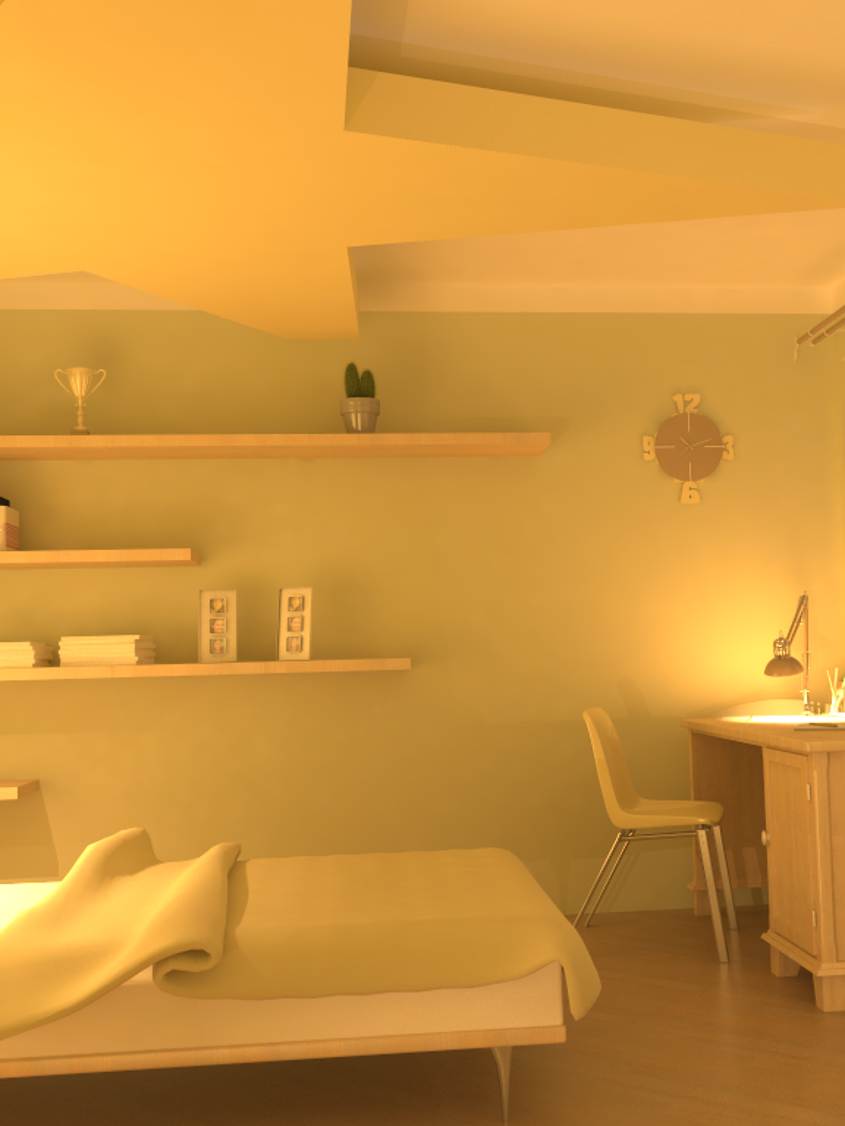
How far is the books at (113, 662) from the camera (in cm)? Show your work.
Opposite edges: (59, 666), (154, 661)
Real span ≈ 33.7 cm
Span in pixels = √((154 - 59)² + (666 - 661)²) = 95 px
Focal length ≈ 1300 px
Distance from the camera = focal length · real span / span in pixels = 1300 · 33.7 / 95 = 461.2 cm
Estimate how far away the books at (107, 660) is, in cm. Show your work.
Opposite edges: (59, 661), (155, 661)
Real span ≈ 33.9 cm
Span in pixels = 155 - 59 = 96 px
Distance from the camera = focal length · real span / span in pixels = 1300 · 33.9 / 96 = 459.1 cm
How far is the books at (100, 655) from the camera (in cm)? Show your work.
Opposite edges: (59, 656), (154, 655)
Real span ≈ 33.7 cm
Span in pixels = √((154 - 59)² + (656 - 655)²) = 95 px
Distance from the camera = focal length · real span / span in pixels = 1300 · 33.7 / 95 = 461.2 cm
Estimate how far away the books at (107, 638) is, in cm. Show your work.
Opposite edges: (59, 640), (150, 637)
Real span ≈ 32.0 cm
Span in pixels = √((150 - 59)² + (640 - 637)²) = 91 px
Distance from the camera = focal length · real span / span in pixels = 1300 · 32.0 / 91 = 457.1 cm
